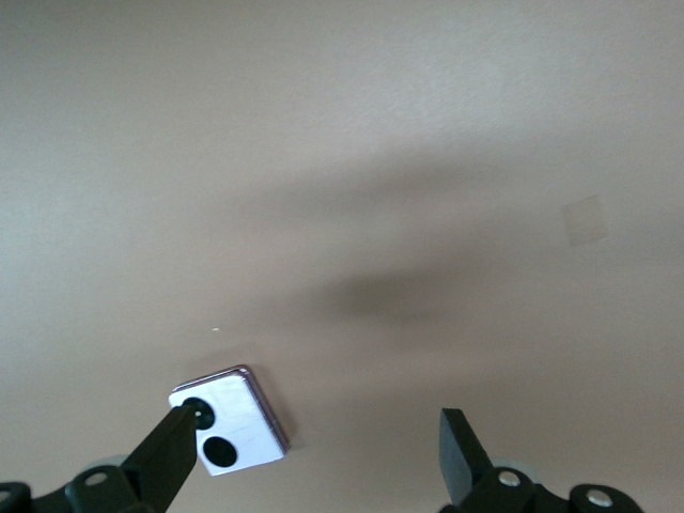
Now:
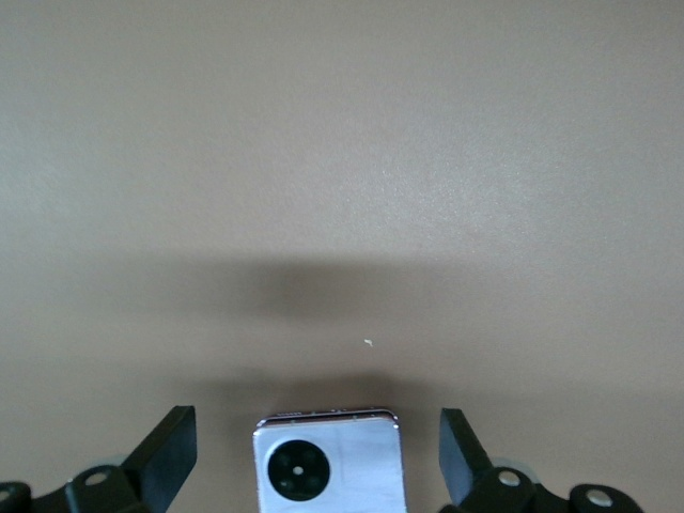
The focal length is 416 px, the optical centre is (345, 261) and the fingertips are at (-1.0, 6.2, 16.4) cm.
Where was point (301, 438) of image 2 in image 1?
[194, 395]
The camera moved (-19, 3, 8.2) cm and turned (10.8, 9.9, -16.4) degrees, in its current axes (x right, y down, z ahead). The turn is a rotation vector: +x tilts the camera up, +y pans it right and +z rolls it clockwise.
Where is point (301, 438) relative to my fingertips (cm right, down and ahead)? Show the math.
Match in image 1: (194, 395)
Lens distortion: small
Without the rotation = (194, 395) rotated by (-10.8, -9.9, 16.4) degrees = (40, 435)
Shift in x = 40 - 301 = -261 px
Pixels from centre = 40 - 345 = -305 px
Depth = (focal length * move right - pixels from centre * move ahead) / shift = (416 * (-19) - (-305) * 8.2) / (-261) = (-7904 - (-2501)) / (-261) = -5403 / (-261) = 20.7 cm
Right of the camera = (x - centre x) * depth / focal length = (301 - 345) * 20.7 / 416 = -2.2 cm
Down from the camera = (y - centre y) * depth / focal length = (438 - 261) * 20.7 / 416 = 8.8 cm
From the fingertips = (right, down, depth) - fingertips = (-2.2, 8.8, 20.7) - (-1.0, 6.2, 16.4) = (-1.2, 2.6, 4.3) cm
Would the fingertips close on that exact spot? no
